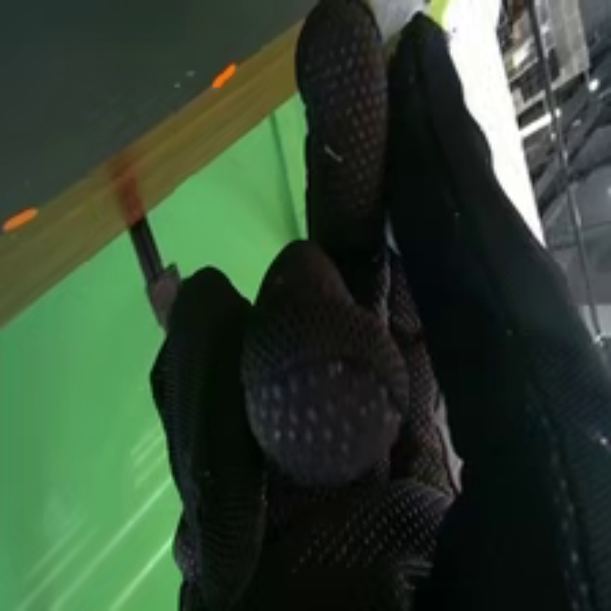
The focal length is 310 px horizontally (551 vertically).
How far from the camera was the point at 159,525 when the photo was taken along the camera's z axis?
1.062 meters

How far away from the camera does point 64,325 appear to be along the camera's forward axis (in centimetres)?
96.5

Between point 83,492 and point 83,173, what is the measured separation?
3.388 ft

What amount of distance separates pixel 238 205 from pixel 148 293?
32.69 inches

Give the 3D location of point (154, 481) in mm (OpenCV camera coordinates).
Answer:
(-531, 344, 1053)

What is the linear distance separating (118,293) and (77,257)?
812 mm

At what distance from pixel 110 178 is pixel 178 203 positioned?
0.870 m

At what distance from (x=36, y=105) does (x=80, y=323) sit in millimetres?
1025

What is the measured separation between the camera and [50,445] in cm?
95.3

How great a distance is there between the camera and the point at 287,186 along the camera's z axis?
1.264 meters

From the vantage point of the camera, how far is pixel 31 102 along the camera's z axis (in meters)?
0.148

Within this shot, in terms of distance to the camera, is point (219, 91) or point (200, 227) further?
point (200, 227)

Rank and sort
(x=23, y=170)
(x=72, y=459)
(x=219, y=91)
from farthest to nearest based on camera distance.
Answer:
(x=72, y=459)
(x=219, y=91)
(x=23, y=170)

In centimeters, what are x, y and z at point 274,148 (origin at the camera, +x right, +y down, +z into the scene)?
(-13.9, -35.1, 124.2)

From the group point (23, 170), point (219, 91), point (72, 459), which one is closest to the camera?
point (23, 170)

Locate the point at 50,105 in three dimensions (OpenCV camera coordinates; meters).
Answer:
(-0.132, -0.057, 0.156)

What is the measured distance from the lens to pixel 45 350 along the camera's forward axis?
949 mm

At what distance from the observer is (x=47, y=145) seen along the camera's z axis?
0.174 metres

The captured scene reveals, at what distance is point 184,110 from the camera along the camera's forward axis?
0.813 feet

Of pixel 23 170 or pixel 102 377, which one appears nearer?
pixel 23 170

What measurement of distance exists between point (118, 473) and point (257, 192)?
73.2cm

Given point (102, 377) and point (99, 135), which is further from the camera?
point (102, 377)

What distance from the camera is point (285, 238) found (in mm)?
1245
